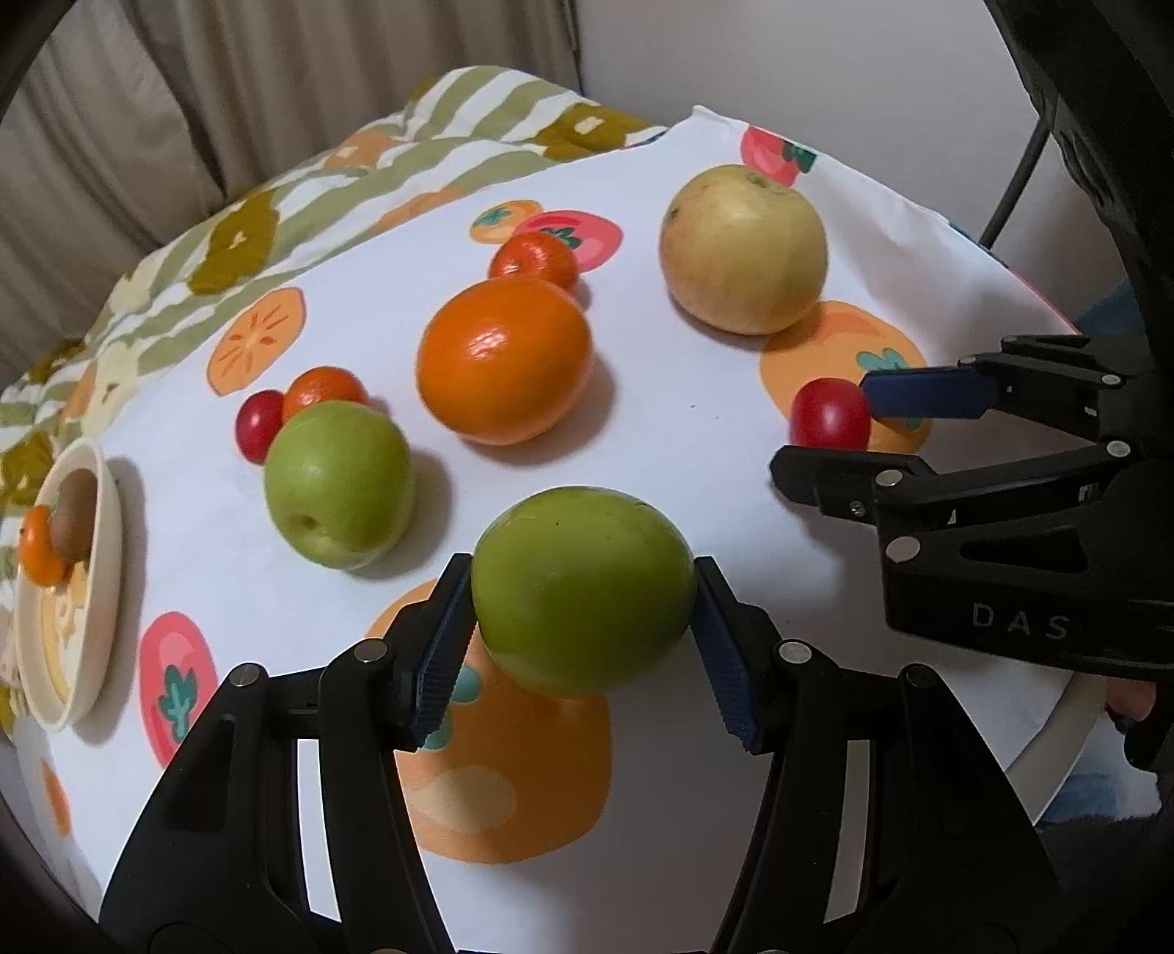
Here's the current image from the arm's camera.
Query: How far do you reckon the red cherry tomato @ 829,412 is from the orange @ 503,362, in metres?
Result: Just about 0.104m.
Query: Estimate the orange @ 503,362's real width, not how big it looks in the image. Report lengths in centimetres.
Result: 5.7cm, roughly.
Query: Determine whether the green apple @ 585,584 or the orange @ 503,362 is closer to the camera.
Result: The green apple, I think.
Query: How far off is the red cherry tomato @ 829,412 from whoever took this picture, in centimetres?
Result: Maybe 13.1cm.
